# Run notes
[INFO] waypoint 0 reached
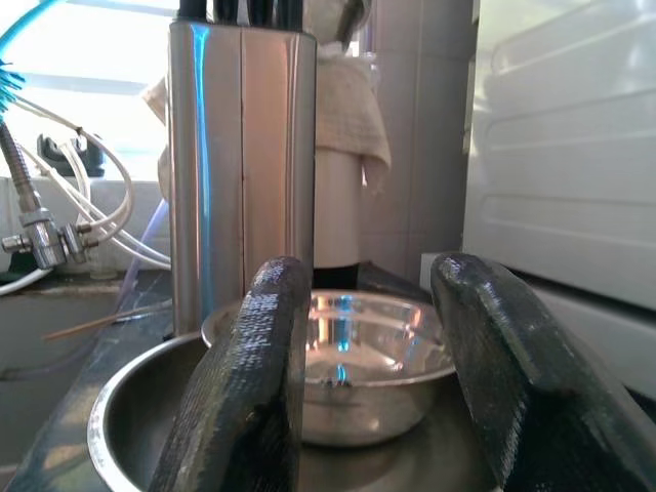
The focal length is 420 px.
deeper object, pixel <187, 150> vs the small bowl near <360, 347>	pixel <187, 150>
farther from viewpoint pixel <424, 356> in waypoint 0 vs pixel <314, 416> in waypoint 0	pixel <424, 356> in waypoint 0
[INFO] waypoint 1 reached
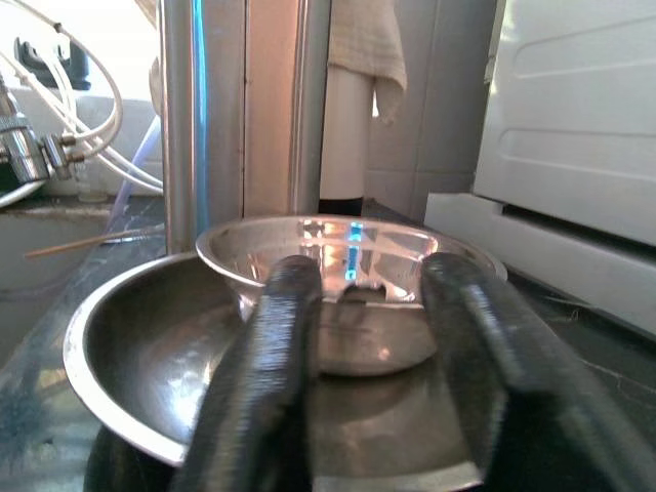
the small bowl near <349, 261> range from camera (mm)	243
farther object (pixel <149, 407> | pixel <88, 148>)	pixel <88, 148>
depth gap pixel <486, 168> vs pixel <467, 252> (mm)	259
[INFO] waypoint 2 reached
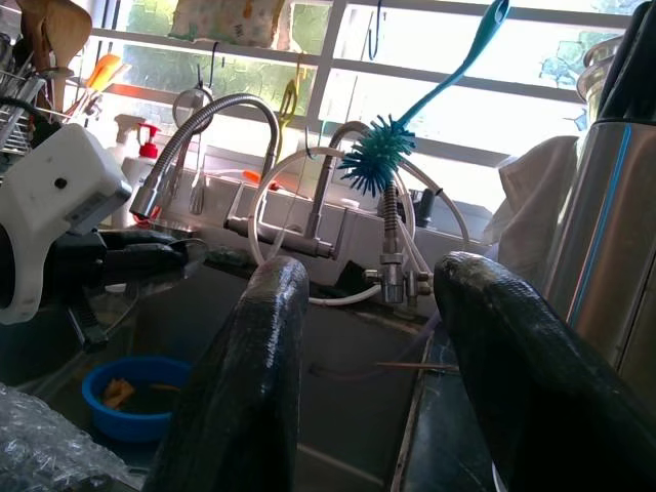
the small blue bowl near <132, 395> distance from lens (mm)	576
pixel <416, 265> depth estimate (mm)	512
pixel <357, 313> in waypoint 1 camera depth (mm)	152
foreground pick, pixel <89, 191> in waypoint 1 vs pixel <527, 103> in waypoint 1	pixel <527, 103> in waypoint 1
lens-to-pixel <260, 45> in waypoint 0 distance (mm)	282
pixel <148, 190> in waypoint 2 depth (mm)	467
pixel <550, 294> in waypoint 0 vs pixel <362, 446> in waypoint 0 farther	pixel <550, 294> in waypoint 0
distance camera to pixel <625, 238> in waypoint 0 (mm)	325
